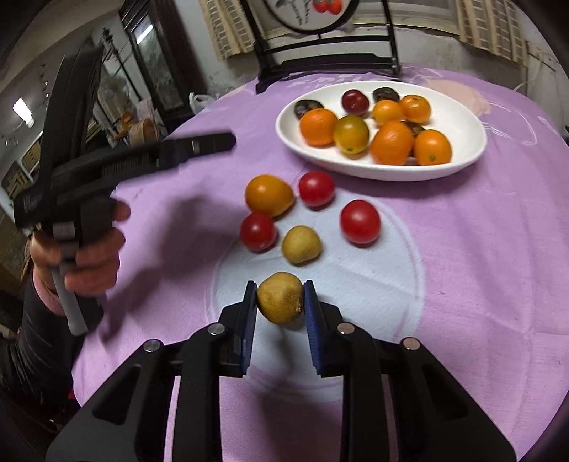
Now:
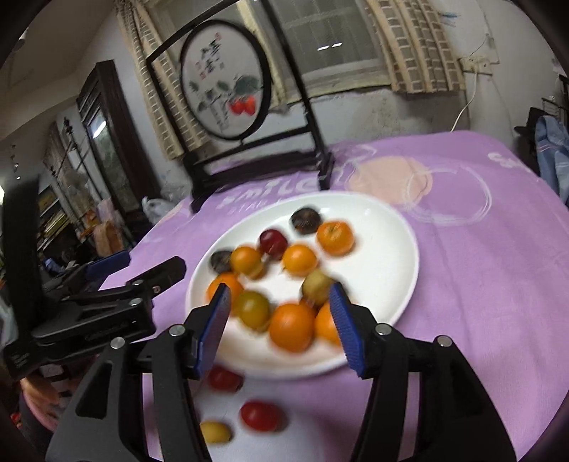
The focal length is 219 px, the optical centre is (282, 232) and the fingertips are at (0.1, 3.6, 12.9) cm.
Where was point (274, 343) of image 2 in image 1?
[376, 154]
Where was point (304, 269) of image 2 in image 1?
[391, 120]
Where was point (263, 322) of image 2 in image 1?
[362, 142]
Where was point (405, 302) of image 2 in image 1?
[476, 157]
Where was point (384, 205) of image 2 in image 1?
[456, 101]
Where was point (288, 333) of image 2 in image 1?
[390, 147]
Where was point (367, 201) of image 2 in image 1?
[441, 95]
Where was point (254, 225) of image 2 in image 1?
[335, 92]
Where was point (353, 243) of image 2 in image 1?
[429, 118]
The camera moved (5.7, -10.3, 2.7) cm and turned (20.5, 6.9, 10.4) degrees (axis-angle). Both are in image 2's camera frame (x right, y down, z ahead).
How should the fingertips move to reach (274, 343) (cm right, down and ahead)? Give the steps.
Match in image 1: (376, 154)
Lens distortion: too large to triangulate
Estimated depth ≈ 15.5 cm
Right of the camera ≈ -0.6 cm
Down from the camera ≈ 8.7 cm
Offset = (right, down, depth) - fingertips = (-0.6, 8.7, 15.5) - (0.1, 3.6, 12.9) = (-0.7, 5.1, 2.6) cm
Between the fingers? no
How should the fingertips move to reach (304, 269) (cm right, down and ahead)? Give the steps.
Match in image 1: (391, 120)
Lens distortion: too large to triangulate
Estimated depth ≈ 22.2 cm
Right of the camera = (x - centre x) × depth / focal length = (304 - 282) × 22.2 / 219 = 2.2 cm
Down from the camera = (y - centre y) × depth / focal length = (269 - 232) × 22.2 / 219 = 3.8 cm
Offset = (right, down, depth) - fingertips = (2.2, 3.8, 22.2) - (0.1, 3.6, 12.9) = (2.1, 0.2, 9.3) cm
Between the fingers? no
